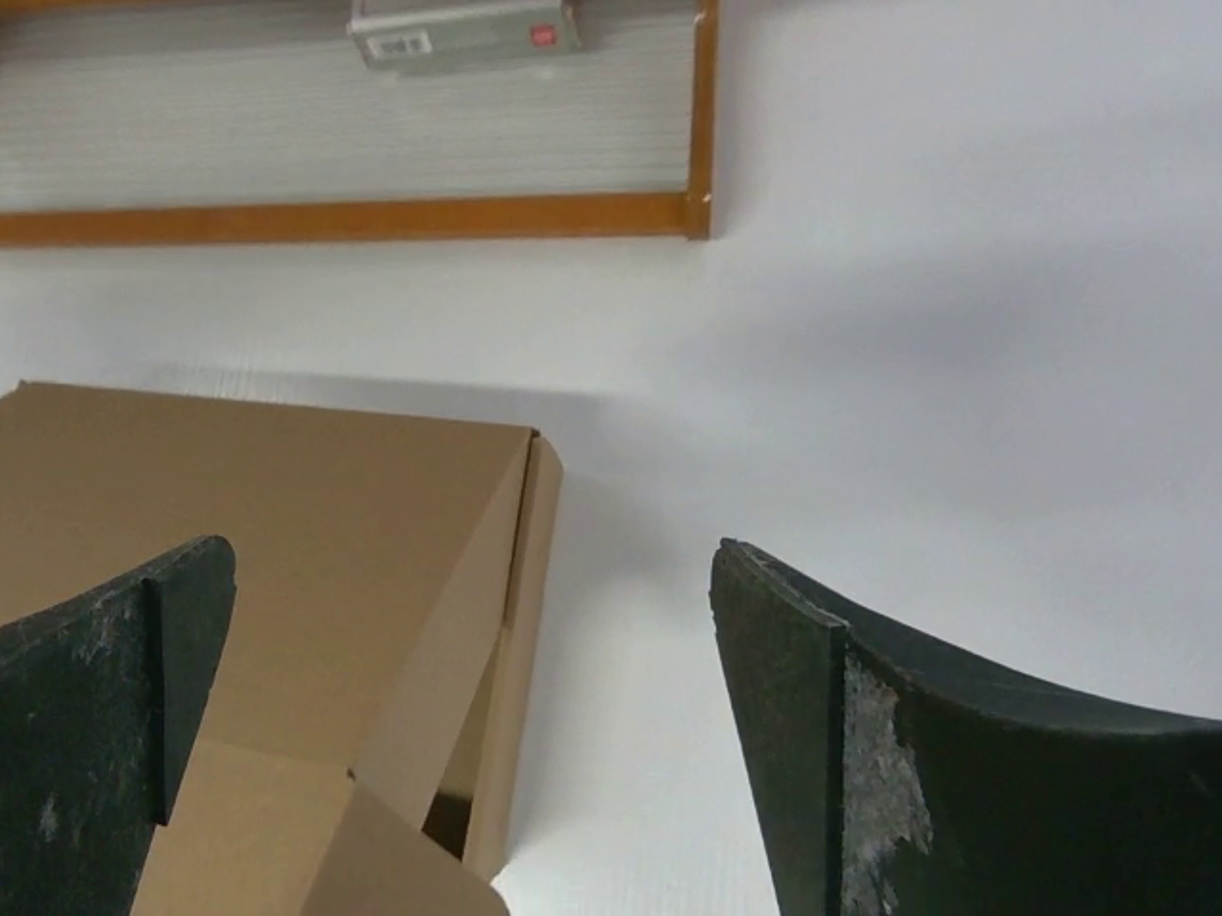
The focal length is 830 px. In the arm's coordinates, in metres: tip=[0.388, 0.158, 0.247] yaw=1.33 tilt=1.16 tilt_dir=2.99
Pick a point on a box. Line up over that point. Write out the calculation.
Box: at (449, 42)
Spot straight below the gripper: (600, 638)
Gap right in the image ~ -0.065 m
Gap up in the image ~ 0.301 m
Image right, in the arm's axes = (cos(yaw), sin(yaw)) = (cos(1.33), sin(1.33)) = (0.238, 0.971)
Image up, in the arm's axes = (-sin(yaw), cos(yaw)) = (-0.971, 0.238)
Move = gap right * image right + gap up * image up = -0.065 * (0.238, 0.971) + 0.301 * (-0.971, 0.238) = (-0.308, 0.009) m
Target = tip + move = (0.388, 0.158) + (-0.308, 0.009) = (0.080, 0.167) m
Distance to move = sqrt((-0.308)**2 + 0.009**2) = 0.308 m
Already lined up (within 0.02 m)? 0.308 >= 0.02, so no
